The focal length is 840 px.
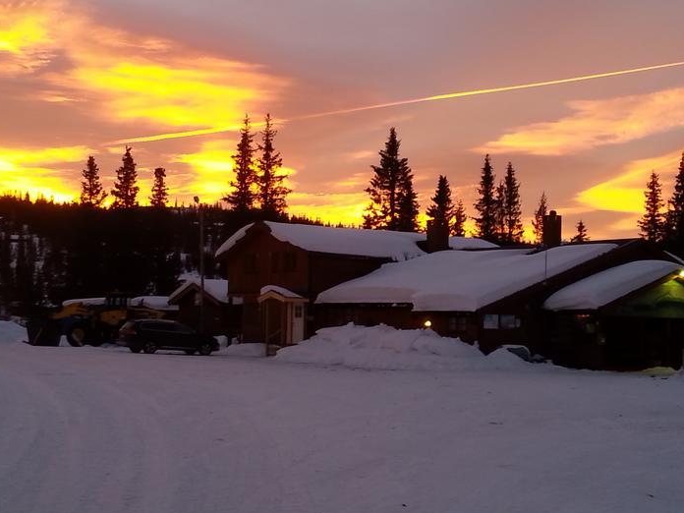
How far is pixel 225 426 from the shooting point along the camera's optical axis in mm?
15859

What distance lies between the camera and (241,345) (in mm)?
47789

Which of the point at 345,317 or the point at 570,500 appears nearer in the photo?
the point at 570,500

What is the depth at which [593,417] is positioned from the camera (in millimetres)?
18834

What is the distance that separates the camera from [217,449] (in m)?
13.3

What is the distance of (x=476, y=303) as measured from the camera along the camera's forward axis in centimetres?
3721

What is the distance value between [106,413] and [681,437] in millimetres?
11266

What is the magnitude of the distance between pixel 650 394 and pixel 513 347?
1302 cm

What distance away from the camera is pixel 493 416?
18.6 meters

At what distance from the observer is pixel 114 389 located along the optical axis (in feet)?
70.5

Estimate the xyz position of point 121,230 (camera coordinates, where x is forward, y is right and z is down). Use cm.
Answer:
(7928, -2093, -245)

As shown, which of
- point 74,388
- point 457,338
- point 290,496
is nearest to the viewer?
point 290,496

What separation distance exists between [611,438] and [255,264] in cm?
3771

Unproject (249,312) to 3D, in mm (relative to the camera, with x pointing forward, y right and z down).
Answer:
(51906, -5760, 3455)

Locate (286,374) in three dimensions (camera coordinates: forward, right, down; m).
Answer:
(29.15, -1.93, 4.13)

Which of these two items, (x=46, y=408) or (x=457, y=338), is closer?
(x=46, y=408)

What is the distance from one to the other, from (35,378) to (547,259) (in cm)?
2801

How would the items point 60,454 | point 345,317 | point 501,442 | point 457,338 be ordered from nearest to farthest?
point 60,454 → point 501,442 → point 457,338 → point 345,317

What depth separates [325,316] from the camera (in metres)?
47.3

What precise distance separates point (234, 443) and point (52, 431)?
3.32m

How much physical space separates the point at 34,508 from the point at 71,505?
1.29 ft

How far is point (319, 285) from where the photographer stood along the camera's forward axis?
156 feet

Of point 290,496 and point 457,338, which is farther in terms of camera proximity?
point 457,338
